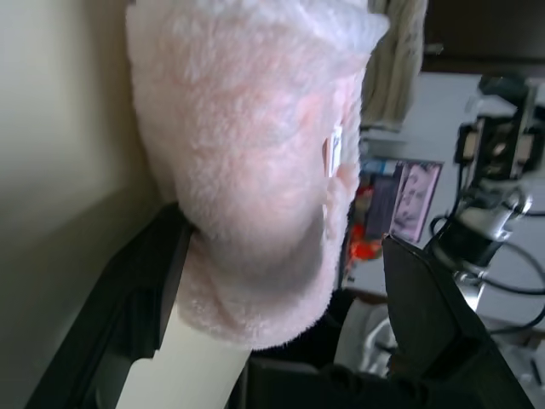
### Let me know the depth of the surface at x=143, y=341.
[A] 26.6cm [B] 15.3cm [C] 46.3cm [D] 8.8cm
D

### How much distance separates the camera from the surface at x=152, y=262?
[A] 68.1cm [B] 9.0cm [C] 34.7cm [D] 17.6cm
B

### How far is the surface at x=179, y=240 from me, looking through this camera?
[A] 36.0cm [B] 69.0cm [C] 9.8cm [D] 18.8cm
C

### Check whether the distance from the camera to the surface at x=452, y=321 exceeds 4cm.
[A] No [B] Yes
B

